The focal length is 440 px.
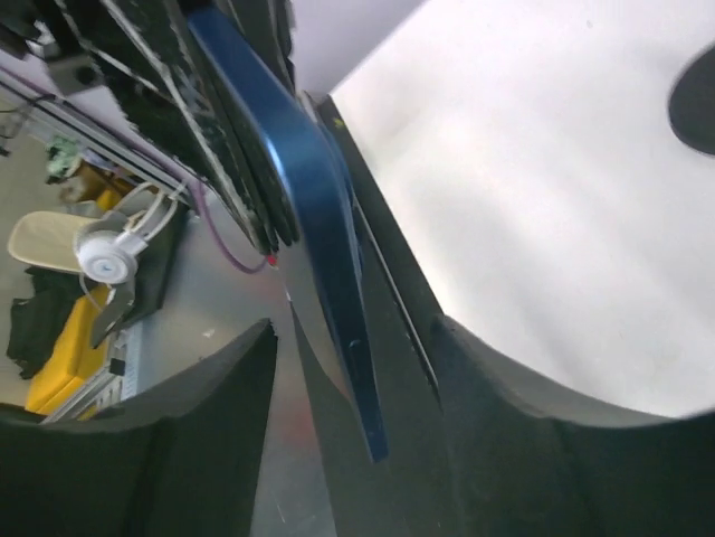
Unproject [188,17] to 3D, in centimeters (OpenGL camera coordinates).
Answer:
(-3.4, 5.1, -8.6)

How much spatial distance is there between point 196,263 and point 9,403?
271.7 centimetres

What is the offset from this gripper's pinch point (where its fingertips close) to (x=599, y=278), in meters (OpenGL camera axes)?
(0.180, 0.015, -0.172)

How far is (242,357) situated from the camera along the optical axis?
0.346 ft

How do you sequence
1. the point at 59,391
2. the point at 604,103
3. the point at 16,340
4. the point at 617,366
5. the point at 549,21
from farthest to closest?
1. the point at 16,340
2. the point at 59,391
3. the point at 549,21
4. the point at 604,103
5. the point at 617,366

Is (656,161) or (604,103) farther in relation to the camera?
(604,103)

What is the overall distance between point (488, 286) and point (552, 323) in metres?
0.065

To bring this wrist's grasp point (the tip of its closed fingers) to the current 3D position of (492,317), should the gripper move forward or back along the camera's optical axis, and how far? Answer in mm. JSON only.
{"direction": "forward", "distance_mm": 213}

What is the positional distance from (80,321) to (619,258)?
2.879m

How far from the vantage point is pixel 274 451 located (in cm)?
44.5

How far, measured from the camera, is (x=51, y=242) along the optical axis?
2.439 m

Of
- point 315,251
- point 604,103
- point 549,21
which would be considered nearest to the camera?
point 315,251

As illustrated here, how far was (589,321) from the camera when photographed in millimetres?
313

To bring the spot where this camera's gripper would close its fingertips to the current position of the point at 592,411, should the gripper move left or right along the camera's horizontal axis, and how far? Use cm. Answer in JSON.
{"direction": "right", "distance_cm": 3.9}

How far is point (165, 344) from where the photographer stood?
69.2 centimetres

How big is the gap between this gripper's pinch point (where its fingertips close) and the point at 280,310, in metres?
0.406

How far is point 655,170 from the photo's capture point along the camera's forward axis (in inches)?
13.00

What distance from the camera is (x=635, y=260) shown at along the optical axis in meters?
0.312

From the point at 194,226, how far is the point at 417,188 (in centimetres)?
50.4

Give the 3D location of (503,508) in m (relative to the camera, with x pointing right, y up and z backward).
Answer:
(0.026, -0.042, -0.078)

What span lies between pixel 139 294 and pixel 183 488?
81.3 cm

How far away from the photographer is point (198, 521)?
7.7 centimetres

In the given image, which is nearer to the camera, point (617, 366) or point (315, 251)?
point (315, 251)

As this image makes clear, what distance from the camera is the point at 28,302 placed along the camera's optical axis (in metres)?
2.692

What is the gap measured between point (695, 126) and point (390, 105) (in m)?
0.366

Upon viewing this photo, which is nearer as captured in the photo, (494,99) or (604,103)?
(604,103)

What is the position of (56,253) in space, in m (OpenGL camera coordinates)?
(-1.683, 0.118, -2.402)
